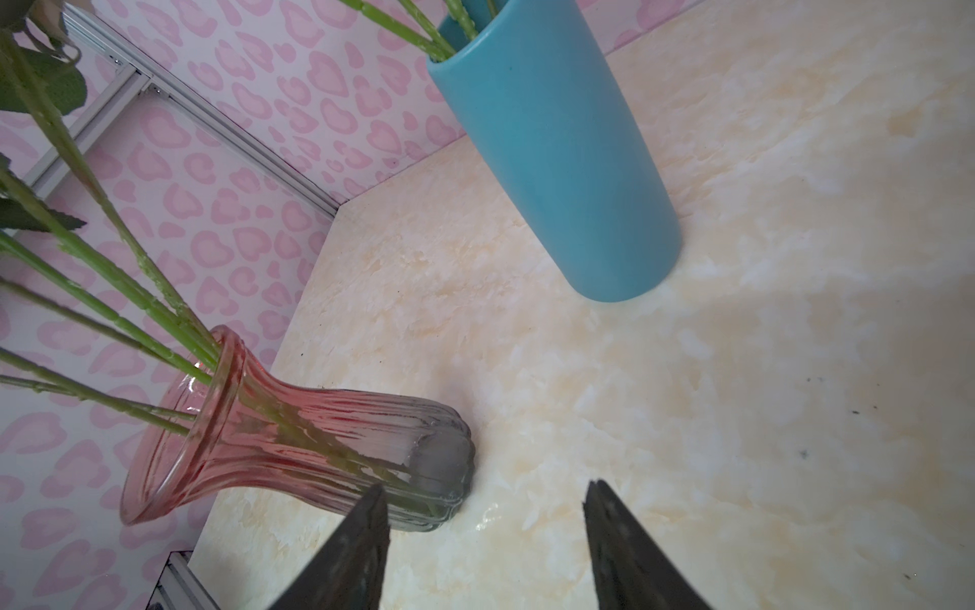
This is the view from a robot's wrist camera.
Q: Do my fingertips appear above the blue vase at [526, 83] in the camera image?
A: no
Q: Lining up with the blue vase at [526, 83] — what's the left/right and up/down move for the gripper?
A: 22 mm to the right and 103 mm up
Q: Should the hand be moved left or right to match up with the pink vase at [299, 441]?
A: left
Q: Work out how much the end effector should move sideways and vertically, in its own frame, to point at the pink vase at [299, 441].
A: 113 mm to the left and 78 mm down
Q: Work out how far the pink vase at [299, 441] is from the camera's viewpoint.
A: around 212 mm
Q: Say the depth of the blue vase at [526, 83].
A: around 156 mm
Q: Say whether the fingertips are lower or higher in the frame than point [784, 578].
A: higher
